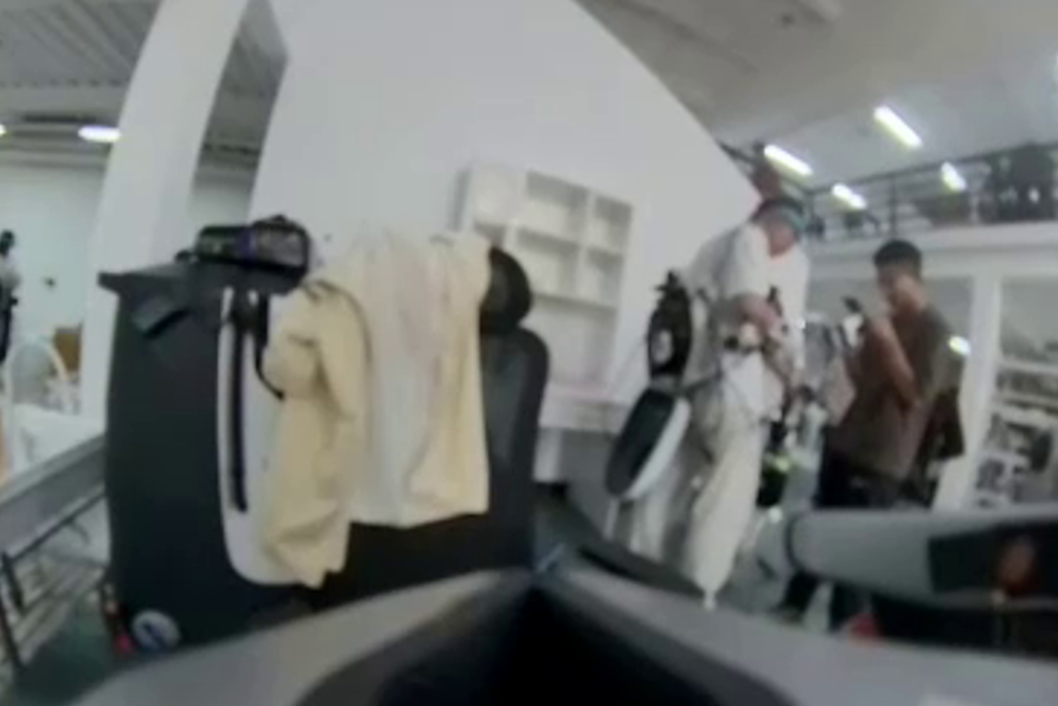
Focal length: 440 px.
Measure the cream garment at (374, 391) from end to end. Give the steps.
Actual span: about 44.3 cm
Endpoints: (374, 233), (374, 521)
Span in the image = 521 - 233 = 288 px
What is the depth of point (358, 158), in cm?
221.6
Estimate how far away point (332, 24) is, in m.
2.061
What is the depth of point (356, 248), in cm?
62.2
